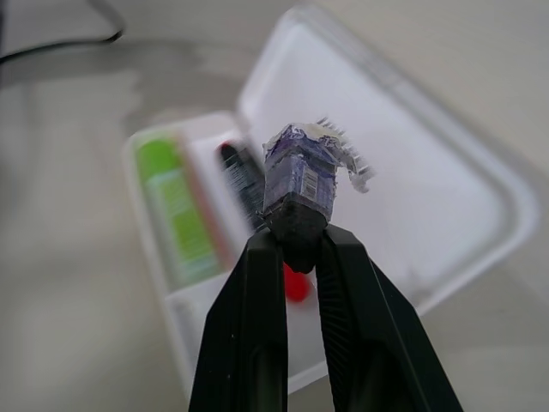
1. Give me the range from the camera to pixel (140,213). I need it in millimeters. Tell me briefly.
Along the camera's viewing axis, pixel (140,213) is 163 millimeters out.
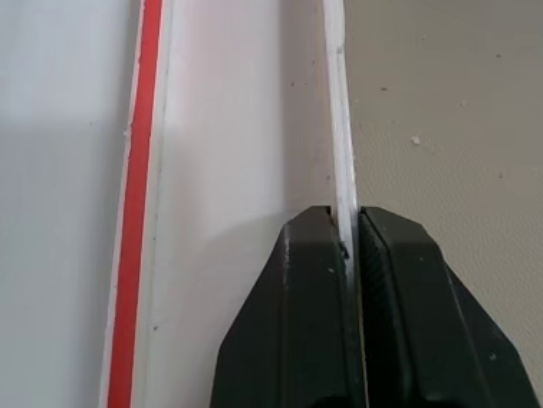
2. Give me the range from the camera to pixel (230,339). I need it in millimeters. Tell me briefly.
Along the camera's viewing axis, pixel (230,339) is 68 millimeters out.
